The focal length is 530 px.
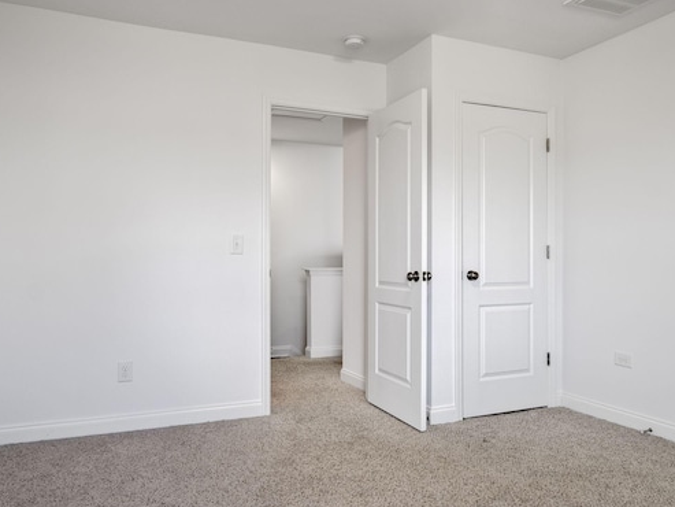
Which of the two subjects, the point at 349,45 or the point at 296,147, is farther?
the point at 296,147

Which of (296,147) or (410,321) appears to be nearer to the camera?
(410,321)

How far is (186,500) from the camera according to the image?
226 centimetres

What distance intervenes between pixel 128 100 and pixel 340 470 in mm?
2459

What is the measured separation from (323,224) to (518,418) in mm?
3438

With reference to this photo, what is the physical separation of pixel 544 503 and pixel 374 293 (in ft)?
5.88

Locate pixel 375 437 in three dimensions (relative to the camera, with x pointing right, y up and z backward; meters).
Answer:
(0.22, -1.06, -3.02)

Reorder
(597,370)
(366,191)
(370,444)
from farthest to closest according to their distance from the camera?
(366,191) → (597,370) → (370,444)

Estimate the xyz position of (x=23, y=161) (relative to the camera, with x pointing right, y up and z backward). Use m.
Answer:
(-1.77, 0.52, -3.02)

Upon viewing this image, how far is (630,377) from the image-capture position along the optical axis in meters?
3.22

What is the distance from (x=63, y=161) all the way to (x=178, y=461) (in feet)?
5.96

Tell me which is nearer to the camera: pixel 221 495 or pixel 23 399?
pixel 221 495

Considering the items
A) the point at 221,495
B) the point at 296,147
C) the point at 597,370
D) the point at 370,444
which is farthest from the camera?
the point at 296,147

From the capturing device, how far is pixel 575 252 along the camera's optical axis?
11.8 feet

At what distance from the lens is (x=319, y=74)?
3.68m

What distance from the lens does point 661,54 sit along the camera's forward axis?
3.05 metres

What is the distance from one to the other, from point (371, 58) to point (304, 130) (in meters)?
1.94

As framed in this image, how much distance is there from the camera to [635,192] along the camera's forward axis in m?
3.20

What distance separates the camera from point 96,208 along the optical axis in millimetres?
3158

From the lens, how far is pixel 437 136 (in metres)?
3.34

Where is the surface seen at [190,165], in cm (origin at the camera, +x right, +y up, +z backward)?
(-92, 56, -336)

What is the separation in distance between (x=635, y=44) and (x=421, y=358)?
7.67 ft

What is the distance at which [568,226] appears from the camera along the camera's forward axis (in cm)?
365
